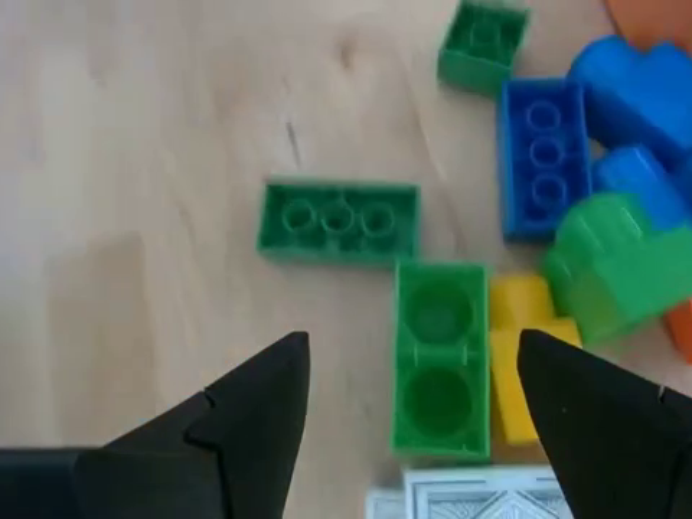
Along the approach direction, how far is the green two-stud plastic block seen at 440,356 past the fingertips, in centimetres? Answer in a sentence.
Along the gripper's pointing direction, the green two-stud plastic block seen at 440,356 lies ahead of the fingertips by 3.9 centimetres.
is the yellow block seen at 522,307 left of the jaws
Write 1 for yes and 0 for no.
0
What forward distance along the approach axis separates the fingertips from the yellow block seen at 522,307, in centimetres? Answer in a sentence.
Projected onto the approach axis, the distance from the fingertips to the yellow block seen at 522,307 comes to 5.2 centimetres.
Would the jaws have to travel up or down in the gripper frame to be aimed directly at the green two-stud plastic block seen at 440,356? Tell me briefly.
Move the gripper down.
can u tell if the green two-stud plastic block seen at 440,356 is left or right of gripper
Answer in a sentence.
The green two-stud plastic block seen at 440,356 is positioned to the gripper's right.
